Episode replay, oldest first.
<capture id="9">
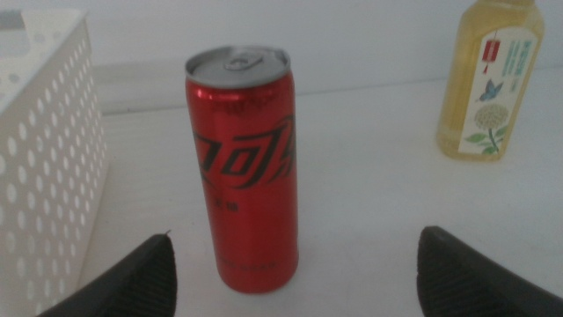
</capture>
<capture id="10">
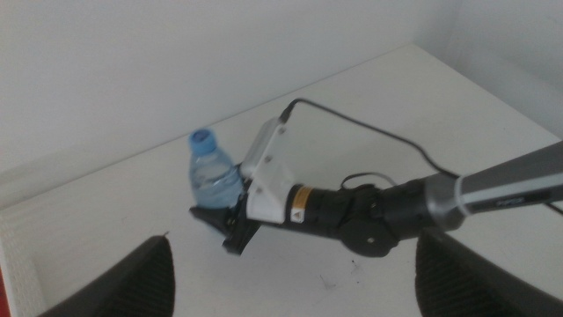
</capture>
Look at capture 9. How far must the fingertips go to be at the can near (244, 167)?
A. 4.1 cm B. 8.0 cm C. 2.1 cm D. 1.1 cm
B
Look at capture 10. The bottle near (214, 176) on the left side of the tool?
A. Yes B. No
A
